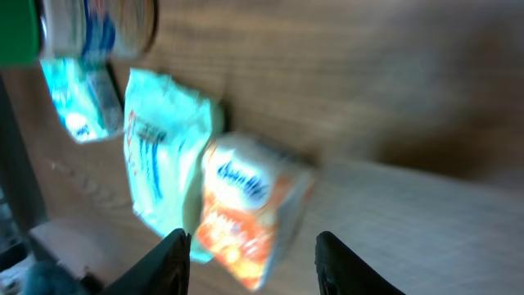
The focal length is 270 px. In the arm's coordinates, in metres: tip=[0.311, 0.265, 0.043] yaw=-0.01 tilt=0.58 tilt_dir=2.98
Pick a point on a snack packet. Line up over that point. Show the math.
Snack packet: at (257, 181)
Where the gripper would land: (313, 187)
Error right in the picture: about -0.017 m
Error up in the picture: about 0.011 m
Picture right, in the arm's axes = (cos(yaw), sin(yaw)) = (cos(-0.01), sin(-0.01)) = (1.000, -0.010)
Picture up, in the arm's axes = (-sin(yaw), cos(yaw)) = (0.010, 1.000)
Move = error right * picture right + error up * picture up = -0.017 * (1.000, -0.010) + 0.011 * (0.010, 1.000) = (-0.017, 0.011) m
Goal = tip + move = (0.311, 0.265) + (-0.017, 0.011) = (0.294, 0.276) m
Distance to move = sqrt((-0.017)^2 + 0.011^2) = 0.02025 m
Lined up already (within 0.02 m)? 0.02025 >= 0.02, so no
